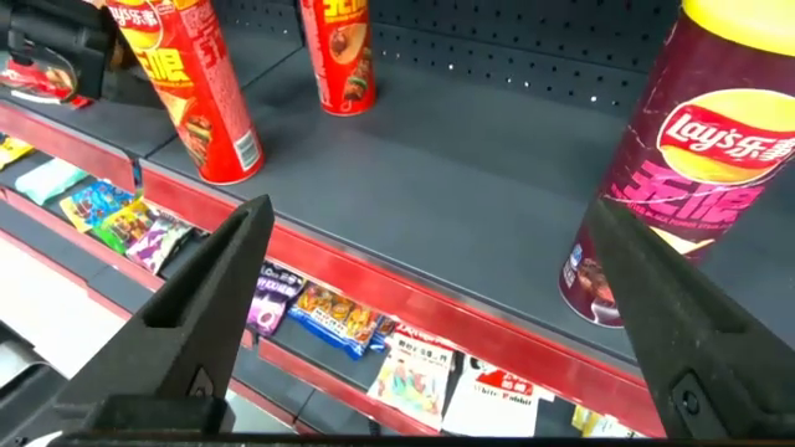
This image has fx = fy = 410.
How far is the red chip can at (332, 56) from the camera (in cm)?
43.1
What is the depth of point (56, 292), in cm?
144.8
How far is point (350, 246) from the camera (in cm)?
33.9
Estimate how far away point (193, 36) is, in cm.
29.5
